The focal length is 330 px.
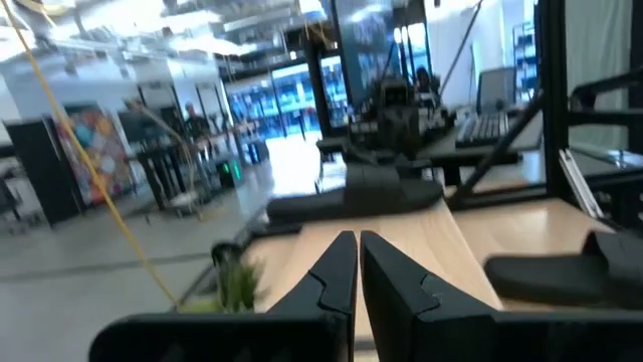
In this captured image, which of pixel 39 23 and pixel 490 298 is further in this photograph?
pixel 39 23

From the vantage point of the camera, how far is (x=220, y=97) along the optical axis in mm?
5087

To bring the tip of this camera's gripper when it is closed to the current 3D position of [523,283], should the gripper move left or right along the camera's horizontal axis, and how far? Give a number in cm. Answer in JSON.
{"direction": "right", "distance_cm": 25.8}

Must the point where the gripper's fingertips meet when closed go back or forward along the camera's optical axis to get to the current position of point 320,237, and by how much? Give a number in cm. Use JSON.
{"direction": "forward", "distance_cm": 31.0}

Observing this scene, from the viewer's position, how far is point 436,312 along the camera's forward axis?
5.7cm

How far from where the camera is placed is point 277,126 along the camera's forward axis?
5.179 metres

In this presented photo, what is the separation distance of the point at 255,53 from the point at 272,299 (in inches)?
207.98

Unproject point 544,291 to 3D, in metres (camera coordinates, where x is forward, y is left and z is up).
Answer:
(0.418, -0.286, -0.138)

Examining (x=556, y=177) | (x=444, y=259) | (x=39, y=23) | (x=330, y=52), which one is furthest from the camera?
(x=39, y=23)

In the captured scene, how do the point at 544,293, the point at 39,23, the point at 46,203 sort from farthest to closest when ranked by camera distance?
the point at 46,203, the point at 39,23, the point at 544,293

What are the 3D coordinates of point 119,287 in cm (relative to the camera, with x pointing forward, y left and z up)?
(259.8, 165.5, -82.7)

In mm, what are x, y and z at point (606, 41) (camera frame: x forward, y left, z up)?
(2886, -2527, 1278)

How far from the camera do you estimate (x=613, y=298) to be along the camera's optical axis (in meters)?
0.381

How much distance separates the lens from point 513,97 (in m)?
3.494

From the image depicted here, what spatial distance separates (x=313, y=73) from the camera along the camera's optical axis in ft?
4.268

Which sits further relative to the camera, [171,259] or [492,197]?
[171,259]

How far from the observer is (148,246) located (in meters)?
3.324

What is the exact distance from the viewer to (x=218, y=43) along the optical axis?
4.980 m

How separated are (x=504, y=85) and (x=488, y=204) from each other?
3.367 m

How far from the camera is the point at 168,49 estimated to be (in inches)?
190.32

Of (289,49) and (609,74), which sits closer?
(609,74)

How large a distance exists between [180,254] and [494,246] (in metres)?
2.935

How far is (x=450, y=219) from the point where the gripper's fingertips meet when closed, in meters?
0.317

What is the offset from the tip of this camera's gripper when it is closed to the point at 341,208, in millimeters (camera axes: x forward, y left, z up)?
(336, -13, -14)

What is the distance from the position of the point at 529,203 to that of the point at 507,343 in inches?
31.85

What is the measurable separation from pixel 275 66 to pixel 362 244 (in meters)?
5.325

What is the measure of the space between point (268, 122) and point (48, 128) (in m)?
3.110
